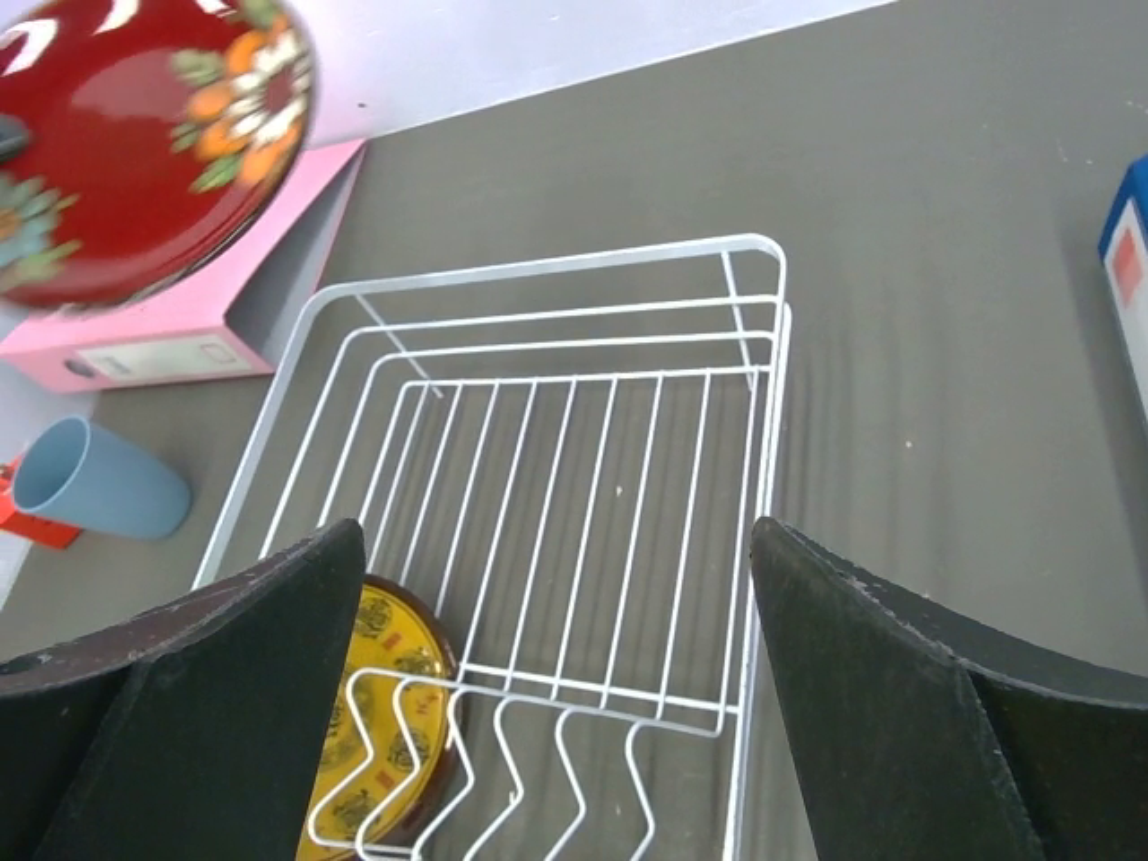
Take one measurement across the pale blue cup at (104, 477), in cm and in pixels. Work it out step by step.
Actual span ≈ 7.6 cm
Edges: (91, 530), (116, 436)
Span in pixels = √((116 − 91)² + (530 − 436)²) = 97 px
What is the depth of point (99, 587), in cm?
59.2
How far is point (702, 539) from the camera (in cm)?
40.8
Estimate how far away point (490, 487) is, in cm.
48.2
